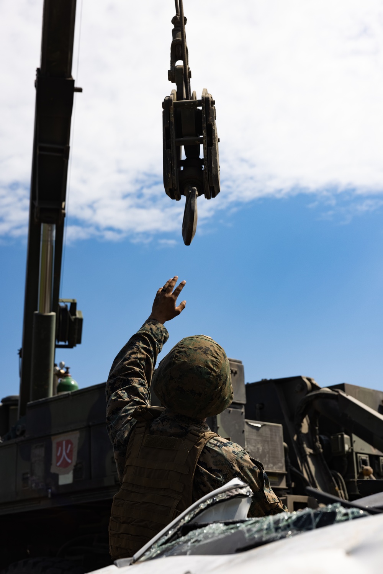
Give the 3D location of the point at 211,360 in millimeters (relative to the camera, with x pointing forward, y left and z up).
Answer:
(2303, -69, -258)

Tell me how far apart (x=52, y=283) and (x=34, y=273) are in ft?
0.89

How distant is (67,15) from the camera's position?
24.5 ft

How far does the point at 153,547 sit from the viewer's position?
1506mm

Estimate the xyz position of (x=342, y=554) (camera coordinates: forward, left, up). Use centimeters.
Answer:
(102, -23, -41)

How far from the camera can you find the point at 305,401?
21.6 feet

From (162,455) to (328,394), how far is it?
450 cm

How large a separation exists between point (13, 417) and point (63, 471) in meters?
3.49

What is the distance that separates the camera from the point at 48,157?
8398 millimetres

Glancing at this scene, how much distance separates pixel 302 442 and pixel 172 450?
467 centimetres

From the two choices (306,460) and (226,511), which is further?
(306,460)

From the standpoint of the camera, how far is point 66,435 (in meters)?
5.54

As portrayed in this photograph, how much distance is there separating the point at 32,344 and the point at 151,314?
5879 millimetres

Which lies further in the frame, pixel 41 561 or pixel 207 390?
pixel 41 561

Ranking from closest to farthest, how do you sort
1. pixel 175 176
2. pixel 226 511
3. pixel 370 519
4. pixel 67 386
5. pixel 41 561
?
pixel 370 519
pixel 226 511
pixel 175 176
pixel 41 561
pixel 67 386

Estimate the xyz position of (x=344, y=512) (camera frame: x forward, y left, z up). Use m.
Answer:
(1.28, -0.30, -0.44)

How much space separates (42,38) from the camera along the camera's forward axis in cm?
773

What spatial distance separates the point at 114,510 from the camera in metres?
2.19

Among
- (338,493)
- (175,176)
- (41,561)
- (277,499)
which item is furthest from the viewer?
(338,493)

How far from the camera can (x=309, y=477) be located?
20.8 feet

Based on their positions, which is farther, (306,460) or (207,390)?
(306,460)

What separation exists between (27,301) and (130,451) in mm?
6655

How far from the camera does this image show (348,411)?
6.07 meters
